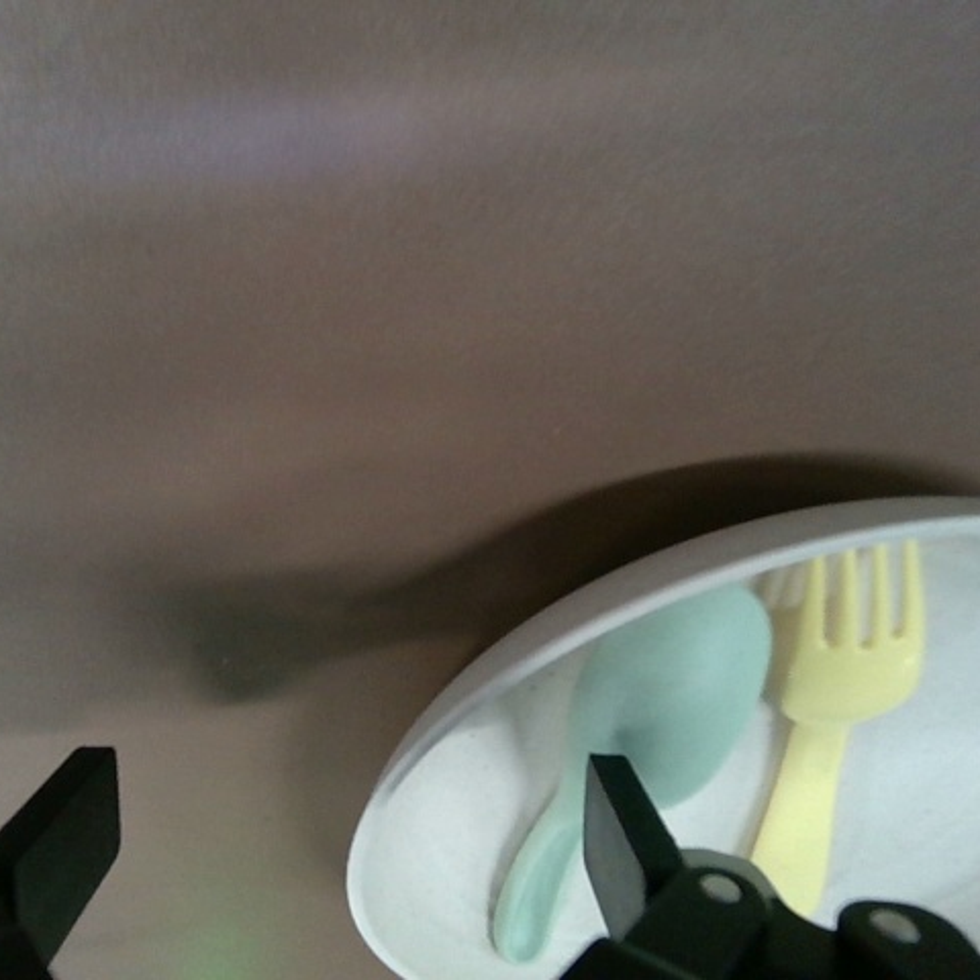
[request] Determine the left-right offset of the plate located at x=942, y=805 from the fingertips.
[1] left: 15.8 centimetres
[2] right: 15.8 centimetres
[reply] 2
[request] the fork less than 16 centimetres from the end effector fingertips
[1] No
[2] Yes
[reply] 2
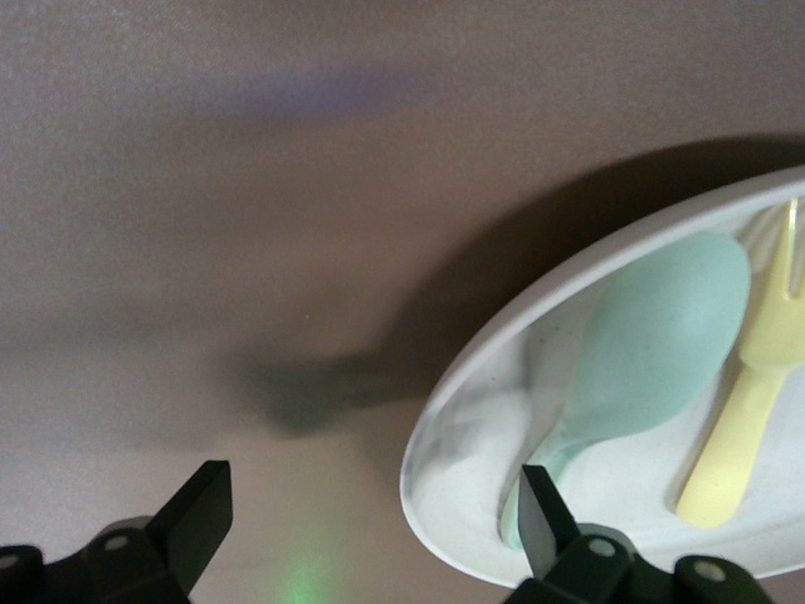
[request] Determine the left-right offset of the plate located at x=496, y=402 from the fingertips.
[1] left: 3.8 centimetres
[2] right: 3.8 centimetres
[reply] 2
[request] the fork less than 20 centimetres from the end effector fingertips
[1] No
[2] Yes
[reply] 2
